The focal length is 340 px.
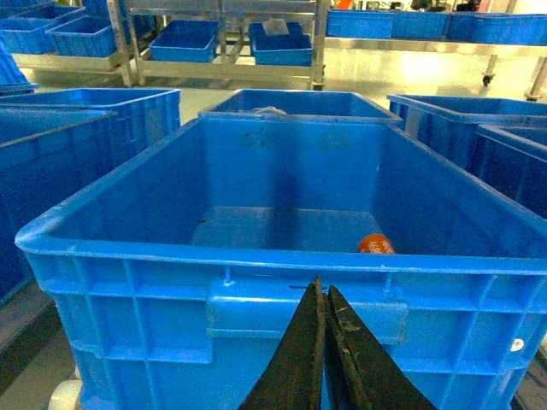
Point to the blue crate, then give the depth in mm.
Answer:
(257,257), 173 mm

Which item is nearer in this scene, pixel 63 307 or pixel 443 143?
pixel 63 307

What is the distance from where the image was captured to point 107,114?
57.3 centimetres

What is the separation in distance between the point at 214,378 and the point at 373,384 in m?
0.182

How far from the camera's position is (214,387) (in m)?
0.224

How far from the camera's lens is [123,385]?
22.3 cm

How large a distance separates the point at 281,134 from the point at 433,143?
33.5 centimetres

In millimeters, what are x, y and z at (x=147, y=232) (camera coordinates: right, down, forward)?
(-130, 19, 337)

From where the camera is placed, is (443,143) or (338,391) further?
(443,143)

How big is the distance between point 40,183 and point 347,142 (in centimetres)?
43.3

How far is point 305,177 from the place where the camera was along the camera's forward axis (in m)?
0.584

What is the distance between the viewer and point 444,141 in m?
0.636

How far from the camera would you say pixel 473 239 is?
0.285 m

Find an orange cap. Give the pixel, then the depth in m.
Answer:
(375, 244), 0.421 m

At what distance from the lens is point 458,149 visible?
0.604m

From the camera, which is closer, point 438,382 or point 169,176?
point 438,382

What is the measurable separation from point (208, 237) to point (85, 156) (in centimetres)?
22.1

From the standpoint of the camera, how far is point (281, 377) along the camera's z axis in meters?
0.064

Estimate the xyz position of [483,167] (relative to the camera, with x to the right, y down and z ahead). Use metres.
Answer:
(0.328, -0.073, 0.552)
